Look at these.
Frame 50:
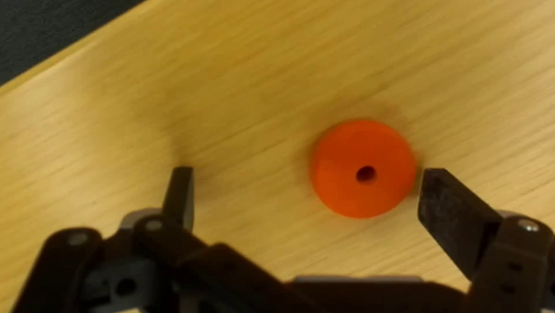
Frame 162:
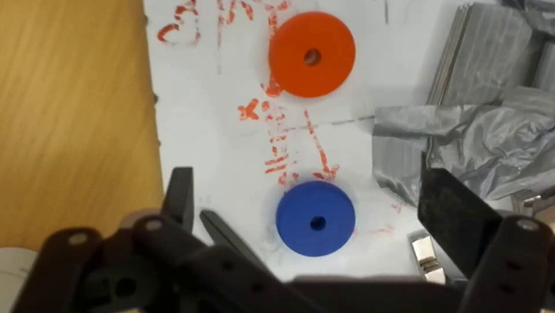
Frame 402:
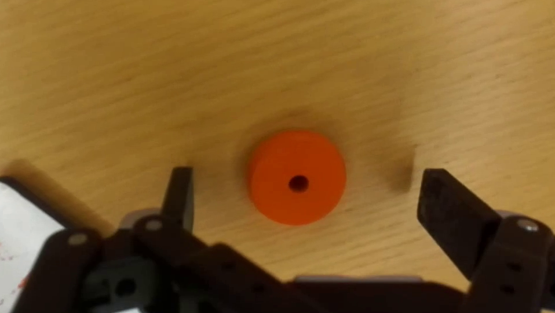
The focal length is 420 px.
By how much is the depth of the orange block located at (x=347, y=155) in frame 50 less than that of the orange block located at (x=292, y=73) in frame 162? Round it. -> 3 cm
